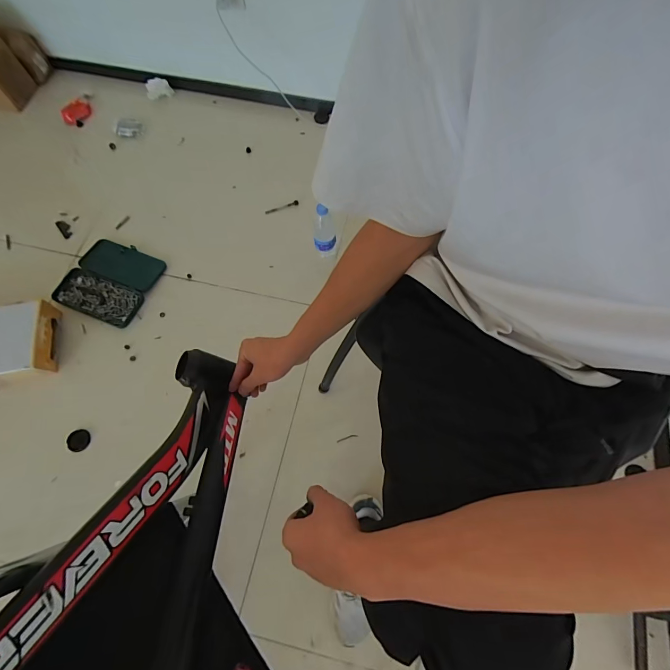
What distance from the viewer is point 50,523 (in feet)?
2.686

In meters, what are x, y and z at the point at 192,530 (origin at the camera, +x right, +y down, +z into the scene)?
(-0.185, 0.254, 0.466)

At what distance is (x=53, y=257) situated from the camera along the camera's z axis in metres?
1.091

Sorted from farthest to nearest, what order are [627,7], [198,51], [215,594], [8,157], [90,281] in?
1. [198,51]
2. [8,157]
3. [90,281]
4. [215,594]
5. [627,7]

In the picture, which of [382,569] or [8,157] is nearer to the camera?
[382,569]

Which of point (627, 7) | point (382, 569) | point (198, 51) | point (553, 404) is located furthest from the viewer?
point (198, 51)

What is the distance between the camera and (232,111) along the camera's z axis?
1287 millimetres

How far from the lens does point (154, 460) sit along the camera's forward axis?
452 mm

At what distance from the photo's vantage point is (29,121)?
3.953ft

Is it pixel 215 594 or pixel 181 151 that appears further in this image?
pixel 181 151

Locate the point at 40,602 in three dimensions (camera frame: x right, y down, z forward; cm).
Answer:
(-27.0, 24.6, 32.8)

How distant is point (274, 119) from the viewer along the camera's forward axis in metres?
1.293

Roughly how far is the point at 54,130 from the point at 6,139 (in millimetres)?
142

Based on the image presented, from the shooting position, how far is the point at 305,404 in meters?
0.956

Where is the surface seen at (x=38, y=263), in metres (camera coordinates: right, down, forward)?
(-0.898, -0.218, 1.082)

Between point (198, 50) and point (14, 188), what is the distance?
0.787m

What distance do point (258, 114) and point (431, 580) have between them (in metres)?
1.451

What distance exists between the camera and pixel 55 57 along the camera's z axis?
4.257 feet

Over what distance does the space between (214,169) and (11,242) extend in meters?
0.652

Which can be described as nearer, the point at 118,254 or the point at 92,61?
the point at 118,254

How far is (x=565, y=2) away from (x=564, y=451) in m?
0.402

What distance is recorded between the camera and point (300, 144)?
1260 mm

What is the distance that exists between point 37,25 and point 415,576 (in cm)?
183.9
